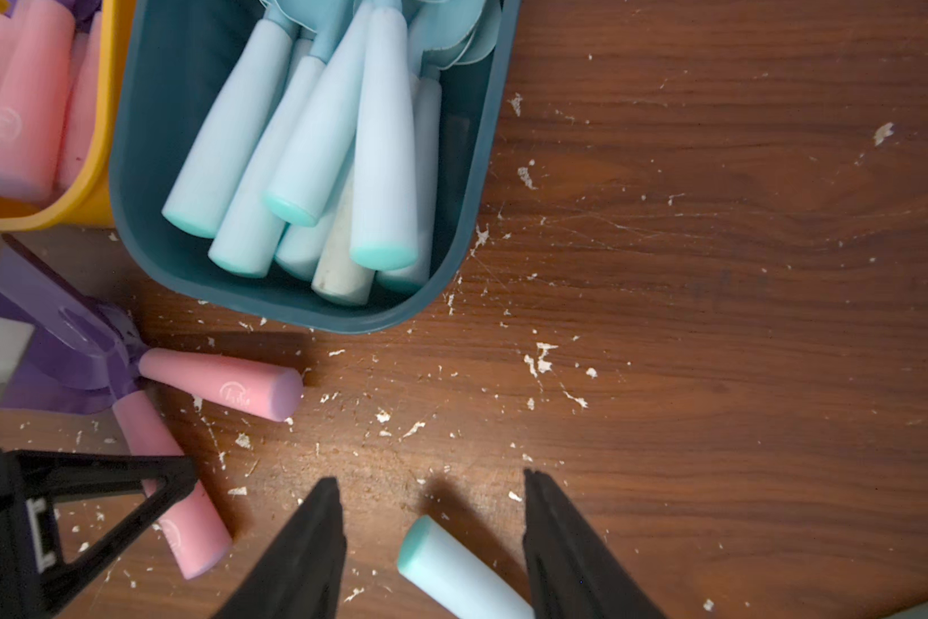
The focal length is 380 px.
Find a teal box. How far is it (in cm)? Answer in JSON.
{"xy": [176, 116], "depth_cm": 19.7}
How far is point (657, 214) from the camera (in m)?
0.205
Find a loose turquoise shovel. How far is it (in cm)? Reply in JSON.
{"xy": [460, 573], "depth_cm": 18.7}
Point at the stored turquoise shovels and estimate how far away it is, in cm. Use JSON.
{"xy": [329, 116], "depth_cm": 17.8}
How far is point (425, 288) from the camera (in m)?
0.154
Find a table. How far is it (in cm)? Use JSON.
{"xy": [683, 352], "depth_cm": 19.9}
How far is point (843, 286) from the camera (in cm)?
18.8
